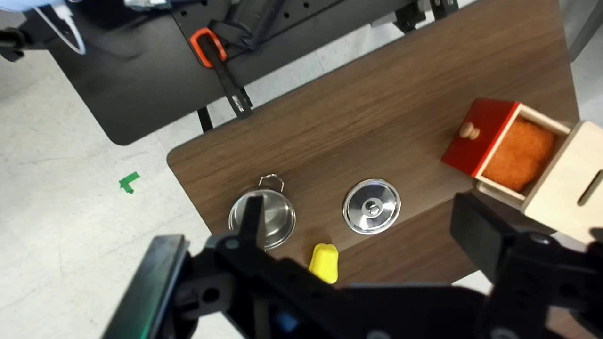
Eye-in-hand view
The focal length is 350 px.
Question: Is the surface at (104,283) or the surface at (31,157) the nearer one?
Answer: the surface at (31,157)

Question: Report the depth value at the surface at (428,181). Use centimeters.
Answer: ~59.2 cm

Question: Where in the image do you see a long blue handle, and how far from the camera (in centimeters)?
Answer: not in the image

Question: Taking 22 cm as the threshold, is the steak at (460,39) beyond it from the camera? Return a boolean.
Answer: steak not visible

Question: What's the camera's distance to the black clamp at (235,100)? Use centimeters.
Answer: ~40.7 cm

